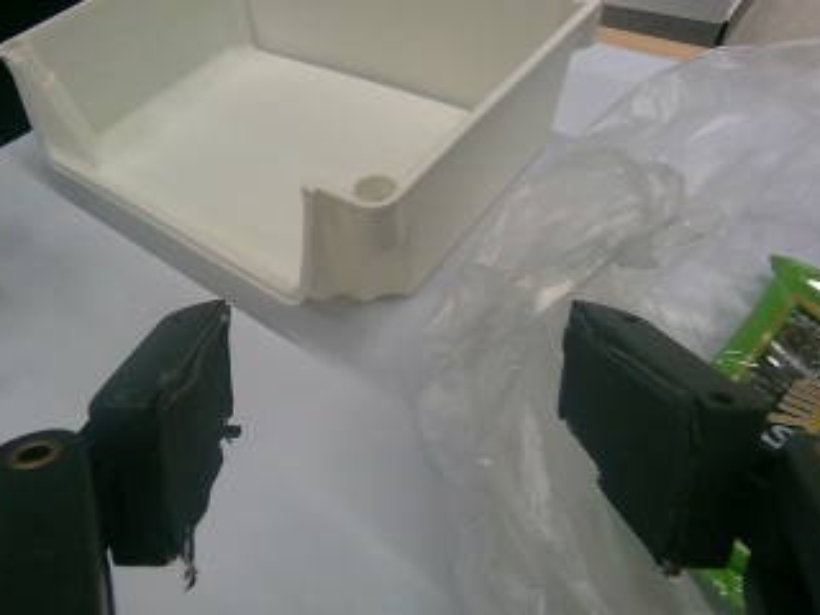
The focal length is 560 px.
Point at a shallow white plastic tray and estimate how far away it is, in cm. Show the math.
Pixel: (303, 131)
Edges: (44, 151), (536, 151)
Apparent size = 536 - 44 = 492 px
True size ~ 29.8 cm
Distance from the camera = focal length * true size / apparent size = 560 * 29.8 / 492 = 33.9 cm
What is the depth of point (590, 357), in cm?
8.8
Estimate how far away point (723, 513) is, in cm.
6.9
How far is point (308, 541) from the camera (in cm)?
21.0
